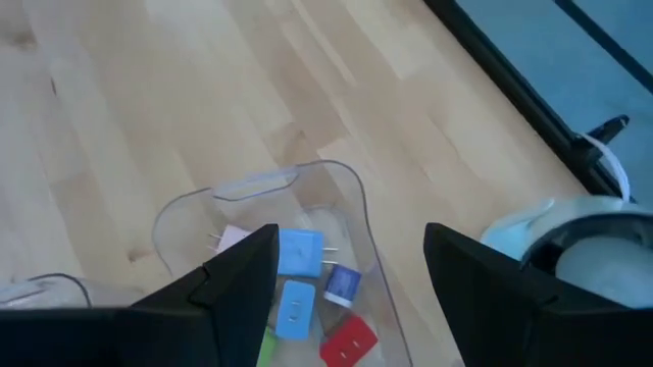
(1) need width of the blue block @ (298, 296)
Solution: approximately 28 millimetres
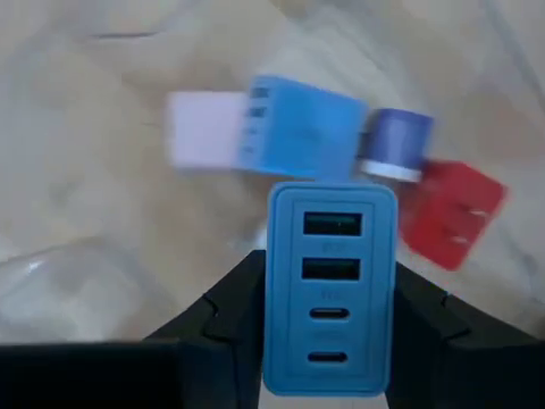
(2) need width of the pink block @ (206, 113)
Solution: approximately 38 millimetres
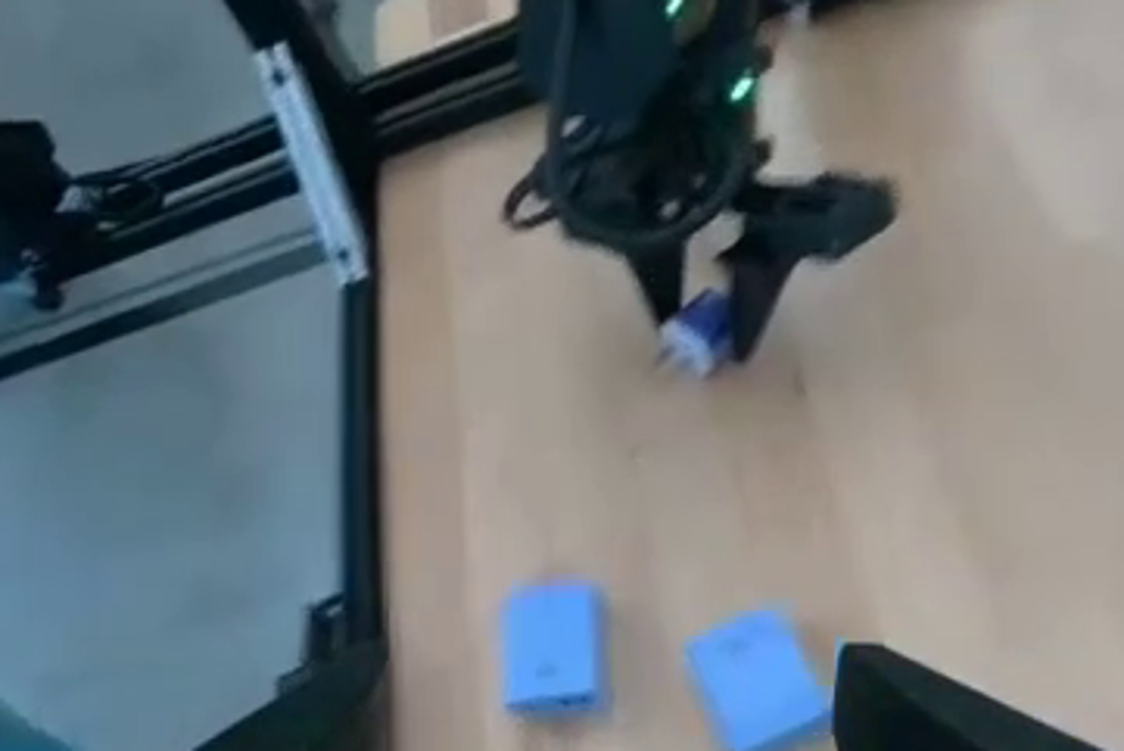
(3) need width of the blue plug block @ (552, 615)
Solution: approximately 47 millimetres
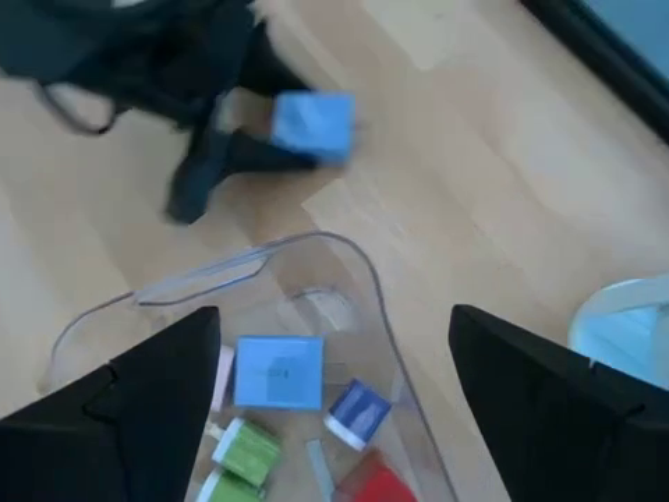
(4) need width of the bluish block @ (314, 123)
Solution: approximately 57 millimetres
